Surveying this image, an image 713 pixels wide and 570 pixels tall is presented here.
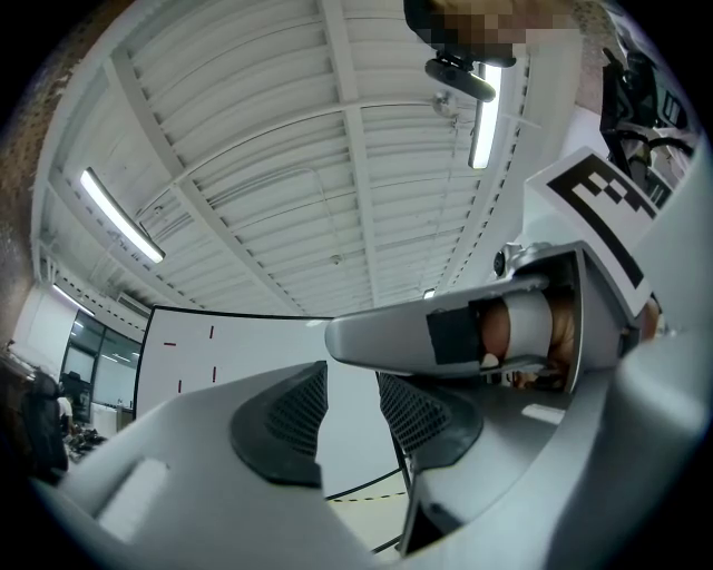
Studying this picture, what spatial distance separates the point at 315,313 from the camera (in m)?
3.704

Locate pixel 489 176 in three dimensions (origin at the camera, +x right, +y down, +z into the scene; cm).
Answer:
(162.1, -129.9, 152.6)

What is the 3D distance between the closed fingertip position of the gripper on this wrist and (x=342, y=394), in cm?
80.8

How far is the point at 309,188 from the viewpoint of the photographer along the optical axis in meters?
1.486

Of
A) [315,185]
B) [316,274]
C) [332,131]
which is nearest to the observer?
[332,131]

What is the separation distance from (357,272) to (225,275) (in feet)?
6.736

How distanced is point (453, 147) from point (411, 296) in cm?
315.8

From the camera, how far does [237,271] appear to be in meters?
2.124

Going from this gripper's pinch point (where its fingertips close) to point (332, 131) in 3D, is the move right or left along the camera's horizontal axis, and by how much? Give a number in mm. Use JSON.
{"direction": "left", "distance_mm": 207}

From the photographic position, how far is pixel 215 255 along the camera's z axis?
179.8 centimetres

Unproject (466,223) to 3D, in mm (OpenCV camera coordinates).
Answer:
(1696, -923, 2255)

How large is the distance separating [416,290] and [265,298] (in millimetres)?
3105

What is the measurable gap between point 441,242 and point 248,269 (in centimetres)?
284.7

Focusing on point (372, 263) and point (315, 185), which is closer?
point (315, 185)

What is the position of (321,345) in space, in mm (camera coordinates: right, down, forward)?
(-187, 336, 852)

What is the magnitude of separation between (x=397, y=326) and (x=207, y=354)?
35.33 inches

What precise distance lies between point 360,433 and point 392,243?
2.209m

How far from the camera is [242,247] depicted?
1800mm

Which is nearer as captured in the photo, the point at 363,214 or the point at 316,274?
the point at 363,214

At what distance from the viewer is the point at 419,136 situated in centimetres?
122.8

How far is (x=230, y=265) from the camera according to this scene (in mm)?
2007

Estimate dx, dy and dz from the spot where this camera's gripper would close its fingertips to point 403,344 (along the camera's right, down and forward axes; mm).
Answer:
(13, -26, -41)

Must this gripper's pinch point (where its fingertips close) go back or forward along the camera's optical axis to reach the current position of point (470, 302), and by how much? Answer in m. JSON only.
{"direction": "back", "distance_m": 0.046}

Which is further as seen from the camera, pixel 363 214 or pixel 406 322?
pixel 363 214

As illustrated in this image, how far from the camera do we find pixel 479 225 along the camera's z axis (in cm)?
212.9

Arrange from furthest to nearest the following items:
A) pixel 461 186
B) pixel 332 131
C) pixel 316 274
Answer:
pixel 316 274, pixel 461 186, pixel 332 131

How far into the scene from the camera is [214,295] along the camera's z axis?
240.5cm
